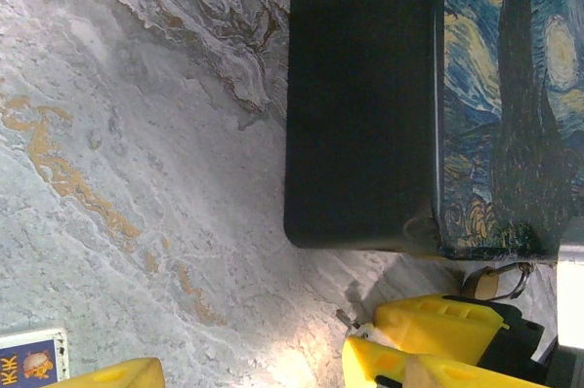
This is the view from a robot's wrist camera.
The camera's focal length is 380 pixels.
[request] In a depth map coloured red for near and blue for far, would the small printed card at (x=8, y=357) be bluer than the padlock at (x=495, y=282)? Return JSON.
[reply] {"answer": "no"}
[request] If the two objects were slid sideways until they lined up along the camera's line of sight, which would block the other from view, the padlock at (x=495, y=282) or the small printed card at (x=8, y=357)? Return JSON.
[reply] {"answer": "the small printed card"}
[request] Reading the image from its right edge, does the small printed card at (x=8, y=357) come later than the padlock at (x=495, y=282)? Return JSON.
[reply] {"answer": "yes"}
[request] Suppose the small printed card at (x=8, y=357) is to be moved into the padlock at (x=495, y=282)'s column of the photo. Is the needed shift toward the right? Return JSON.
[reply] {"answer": "yes"}
